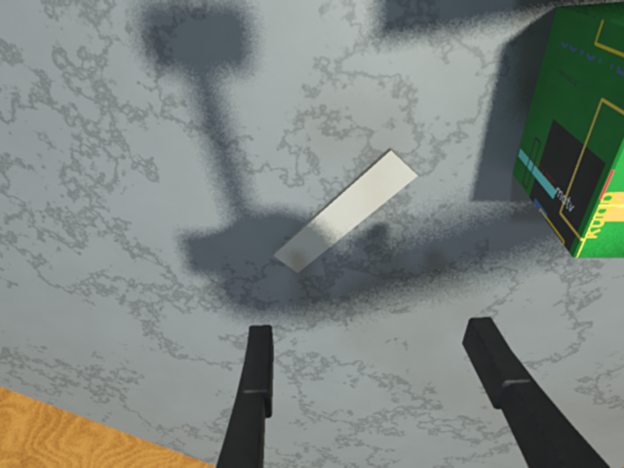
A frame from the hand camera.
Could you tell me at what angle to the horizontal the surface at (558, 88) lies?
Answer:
90 deg.
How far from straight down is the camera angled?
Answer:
37 deg.
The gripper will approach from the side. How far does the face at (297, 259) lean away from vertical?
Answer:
90 deg.
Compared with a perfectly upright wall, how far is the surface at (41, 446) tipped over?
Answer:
0 deg.
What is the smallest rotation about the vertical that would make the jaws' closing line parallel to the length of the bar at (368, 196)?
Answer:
49 deg.
